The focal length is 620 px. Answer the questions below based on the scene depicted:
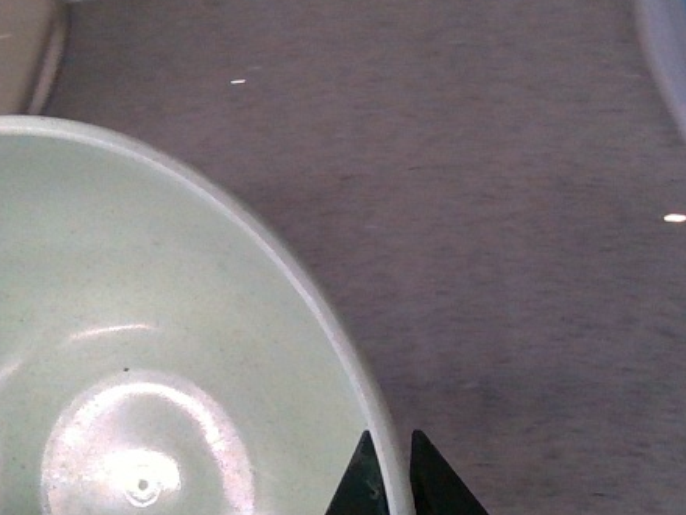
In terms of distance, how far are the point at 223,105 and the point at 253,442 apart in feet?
0.982

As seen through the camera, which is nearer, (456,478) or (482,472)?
(456,478)

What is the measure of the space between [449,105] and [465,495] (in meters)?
0.294

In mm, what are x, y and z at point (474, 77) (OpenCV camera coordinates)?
(73, -99, 355)

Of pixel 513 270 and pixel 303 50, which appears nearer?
pixel 513 270

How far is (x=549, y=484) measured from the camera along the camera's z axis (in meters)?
0.241

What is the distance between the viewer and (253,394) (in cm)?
12.6

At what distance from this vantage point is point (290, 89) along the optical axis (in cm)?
38.3

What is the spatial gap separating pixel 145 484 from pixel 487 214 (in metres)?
0.222

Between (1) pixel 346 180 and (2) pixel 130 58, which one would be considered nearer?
(1) pixel 346 180

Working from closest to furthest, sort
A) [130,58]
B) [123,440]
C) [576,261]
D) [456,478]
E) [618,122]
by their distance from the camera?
[456,478], [123,440], [576,261], [618,122], [130,58]

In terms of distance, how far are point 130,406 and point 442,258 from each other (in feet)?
0.641

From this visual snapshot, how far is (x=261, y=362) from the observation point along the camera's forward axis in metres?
0.122

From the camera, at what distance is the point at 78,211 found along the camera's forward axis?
0.114m

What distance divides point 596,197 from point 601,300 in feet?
0.178

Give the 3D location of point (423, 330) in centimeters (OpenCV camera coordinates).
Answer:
(3.7, 3.4, 28.6)

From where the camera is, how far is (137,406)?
0.135 meters

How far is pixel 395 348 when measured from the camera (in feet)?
0.932

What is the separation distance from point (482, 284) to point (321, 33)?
0.672 feet

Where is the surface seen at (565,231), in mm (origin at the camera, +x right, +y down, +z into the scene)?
(104, -12, 295)

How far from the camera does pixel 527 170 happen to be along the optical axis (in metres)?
0.316

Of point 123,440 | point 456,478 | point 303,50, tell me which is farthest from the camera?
point 303,50

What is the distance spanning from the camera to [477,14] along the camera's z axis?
1.240ft
